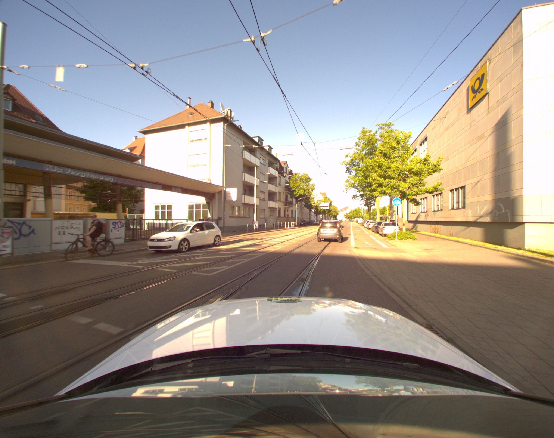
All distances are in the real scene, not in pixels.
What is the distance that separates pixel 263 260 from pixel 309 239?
8488mm

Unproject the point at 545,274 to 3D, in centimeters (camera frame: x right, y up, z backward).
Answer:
(751, -159, -588)

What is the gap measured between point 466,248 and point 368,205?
111 ft

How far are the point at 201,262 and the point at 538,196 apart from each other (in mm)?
15533

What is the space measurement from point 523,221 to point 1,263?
21.4 meters

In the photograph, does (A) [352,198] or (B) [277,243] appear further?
(A) [352,198]

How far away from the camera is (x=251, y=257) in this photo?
26.4 ft

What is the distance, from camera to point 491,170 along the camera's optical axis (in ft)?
40.5

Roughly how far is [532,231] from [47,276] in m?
19.0

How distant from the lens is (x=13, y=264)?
6.87 m

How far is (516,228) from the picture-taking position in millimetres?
10751

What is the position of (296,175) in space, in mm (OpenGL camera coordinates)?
(3115, 8293, -41290)

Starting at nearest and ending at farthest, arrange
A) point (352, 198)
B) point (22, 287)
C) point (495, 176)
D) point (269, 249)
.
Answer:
point (22, 287), point (269, 249), point (495, 176), point (352, 198)

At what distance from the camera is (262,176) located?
109 ft

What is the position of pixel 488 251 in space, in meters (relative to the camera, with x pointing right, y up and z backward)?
(9.73, -1.57, -9.72)

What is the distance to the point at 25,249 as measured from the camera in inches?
341

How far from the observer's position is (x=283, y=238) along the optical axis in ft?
53.5

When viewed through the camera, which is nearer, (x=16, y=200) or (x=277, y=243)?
(x=277, y=243)

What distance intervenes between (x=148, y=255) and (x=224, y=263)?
421 cm

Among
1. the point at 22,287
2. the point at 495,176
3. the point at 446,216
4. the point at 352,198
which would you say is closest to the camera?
the point at 22,287

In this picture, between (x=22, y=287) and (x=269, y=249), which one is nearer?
(x=22, y=287)

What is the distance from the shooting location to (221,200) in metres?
22.8

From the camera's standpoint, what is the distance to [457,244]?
12626 millimetres
